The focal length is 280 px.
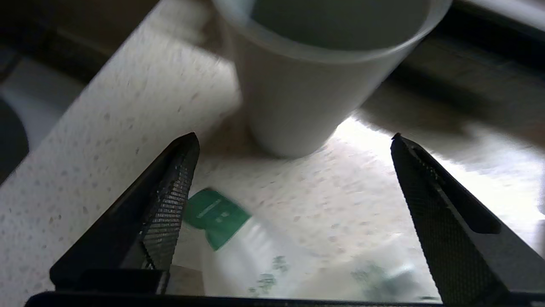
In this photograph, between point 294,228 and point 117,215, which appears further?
point 294,228

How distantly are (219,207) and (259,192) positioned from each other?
4.3cm

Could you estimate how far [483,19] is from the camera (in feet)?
0.482

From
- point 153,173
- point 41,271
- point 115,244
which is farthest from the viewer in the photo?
point 41,271

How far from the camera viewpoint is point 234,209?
0.461 feet

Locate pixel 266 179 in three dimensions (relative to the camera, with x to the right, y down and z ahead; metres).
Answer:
(-0.005, 0.014, 0.179)

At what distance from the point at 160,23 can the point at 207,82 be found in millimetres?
65

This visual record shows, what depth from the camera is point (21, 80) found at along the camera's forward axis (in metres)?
0.465

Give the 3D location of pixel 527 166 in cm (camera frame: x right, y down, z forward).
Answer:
(17.6, 0.6, 19.1)

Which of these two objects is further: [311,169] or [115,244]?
[311,169]

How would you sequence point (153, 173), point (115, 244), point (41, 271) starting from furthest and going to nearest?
point (41, 271), point (153, 173), point (115, 244)

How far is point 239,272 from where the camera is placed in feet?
0.438

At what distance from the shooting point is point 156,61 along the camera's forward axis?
7.94 inches

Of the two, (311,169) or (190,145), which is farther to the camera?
(311,169)

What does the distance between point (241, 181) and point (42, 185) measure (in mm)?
122

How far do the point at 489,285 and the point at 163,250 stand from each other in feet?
0.279

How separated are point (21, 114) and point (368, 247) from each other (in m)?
0.562

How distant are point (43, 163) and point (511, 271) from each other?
0.230m

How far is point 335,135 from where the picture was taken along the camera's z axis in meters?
0.191

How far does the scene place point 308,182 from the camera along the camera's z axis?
180 millimetres

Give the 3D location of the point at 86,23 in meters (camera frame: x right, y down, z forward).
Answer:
(-0.290, -0.207, 0.426)

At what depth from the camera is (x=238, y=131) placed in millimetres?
188

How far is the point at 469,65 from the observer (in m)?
0.156
